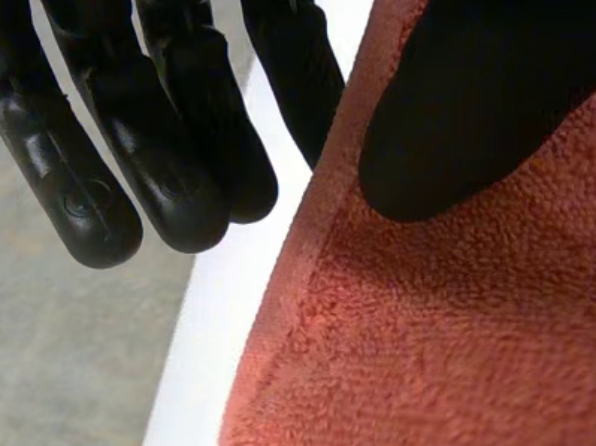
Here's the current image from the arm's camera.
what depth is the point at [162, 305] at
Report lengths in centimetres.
Approximately 55.1 centimetres.

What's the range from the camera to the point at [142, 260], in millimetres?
That's 542 millimetres.

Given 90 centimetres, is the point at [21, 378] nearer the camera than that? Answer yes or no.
Yes

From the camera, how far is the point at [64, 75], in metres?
The depth is 0.507 metres.

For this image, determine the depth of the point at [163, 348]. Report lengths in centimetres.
About 55.3 centimetres from the camera.

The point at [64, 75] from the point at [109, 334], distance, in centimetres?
Approximately 23.7 centimetres.

